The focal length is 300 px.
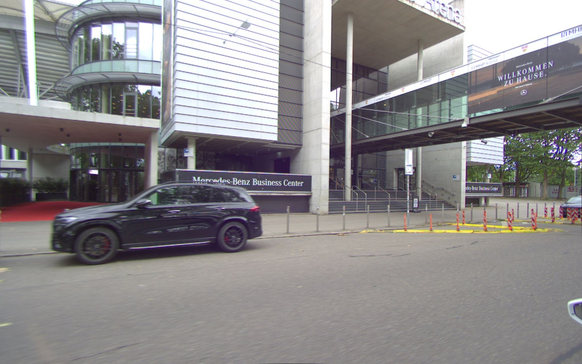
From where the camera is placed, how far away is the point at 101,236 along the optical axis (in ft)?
21.2

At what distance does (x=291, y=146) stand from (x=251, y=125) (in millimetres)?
4095

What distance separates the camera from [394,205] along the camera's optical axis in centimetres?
2222

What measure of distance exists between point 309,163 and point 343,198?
419 centimetres

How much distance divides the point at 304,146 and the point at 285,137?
1366 millimetres

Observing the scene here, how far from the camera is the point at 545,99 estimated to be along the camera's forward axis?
41.0 ft

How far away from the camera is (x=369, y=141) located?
24.1 m

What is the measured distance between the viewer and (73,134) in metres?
17.6

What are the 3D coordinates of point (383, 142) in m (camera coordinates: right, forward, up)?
(7.43, 24.43, 3.32)

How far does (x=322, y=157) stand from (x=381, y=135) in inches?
197

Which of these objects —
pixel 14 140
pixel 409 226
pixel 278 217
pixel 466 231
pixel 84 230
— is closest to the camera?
pixel 84 230

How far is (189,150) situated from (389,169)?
22.4 metres

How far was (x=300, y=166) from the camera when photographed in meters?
19.9

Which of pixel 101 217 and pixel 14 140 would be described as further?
pixel 14 140

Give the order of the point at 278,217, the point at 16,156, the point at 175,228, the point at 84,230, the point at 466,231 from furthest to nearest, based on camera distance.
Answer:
the point at 16,156 → the point at 278,217 → the point at 466,231 → the point at 175,228 → the point at 84,230

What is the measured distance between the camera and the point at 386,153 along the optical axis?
32.3 metres

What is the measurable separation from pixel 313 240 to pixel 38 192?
84.1 feet

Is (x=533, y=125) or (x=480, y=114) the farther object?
(x=533, y=125)

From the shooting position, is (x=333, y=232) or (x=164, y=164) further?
(x=164, y=164)

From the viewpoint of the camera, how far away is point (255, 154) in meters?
26.7

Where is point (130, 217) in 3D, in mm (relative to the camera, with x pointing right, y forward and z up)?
(-3682, 6750, -733)

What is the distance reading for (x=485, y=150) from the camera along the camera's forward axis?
29.1m

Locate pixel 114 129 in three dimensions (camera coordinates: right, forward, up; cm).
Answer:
(-946, 1582, 276)
